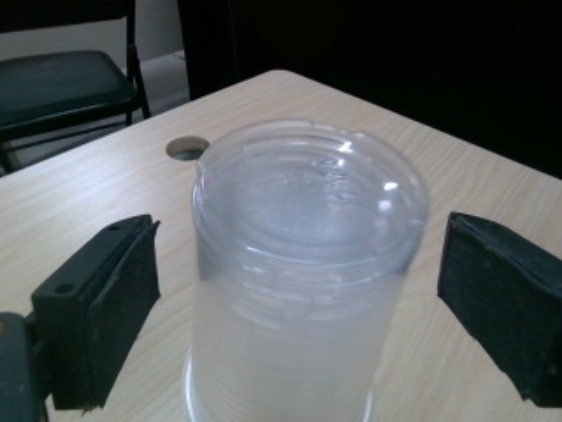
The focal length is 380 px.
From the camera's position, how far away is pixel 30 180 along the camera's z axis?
358 mm

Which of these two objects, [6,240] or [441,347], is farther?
[6,240]

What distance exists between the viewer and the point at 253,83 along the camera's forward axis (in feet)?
1.81

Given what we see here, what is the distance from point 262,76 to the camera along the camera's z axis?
0.57 m

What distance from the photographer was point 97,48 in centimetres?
128.6

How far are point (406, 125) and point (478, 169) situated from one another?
0.11 m

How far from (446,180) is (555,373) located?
369mm

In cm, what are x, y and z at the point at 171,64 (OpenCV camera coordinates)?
(-52.2, -69.6, 178.1)

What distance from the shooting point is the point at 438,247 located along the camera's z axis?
33.7cm

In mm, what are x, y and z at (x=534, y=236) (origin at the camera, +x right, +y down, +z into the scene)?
(230, 23, 356)

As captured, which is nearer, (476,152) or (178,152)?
(178,152)

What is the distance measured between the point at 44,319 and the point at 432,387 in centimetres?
24.5

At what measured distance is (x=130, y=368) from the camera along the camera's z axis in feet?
0.77

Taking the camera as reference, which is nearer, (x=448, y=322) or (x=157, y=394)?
(x=157, y=394)

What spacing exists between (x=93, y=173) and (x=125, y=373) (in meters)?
0.22

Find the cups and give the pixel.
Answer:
(302, 268)

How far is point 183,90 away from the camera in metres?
1.73

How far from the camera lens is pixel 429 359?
0.845 feet
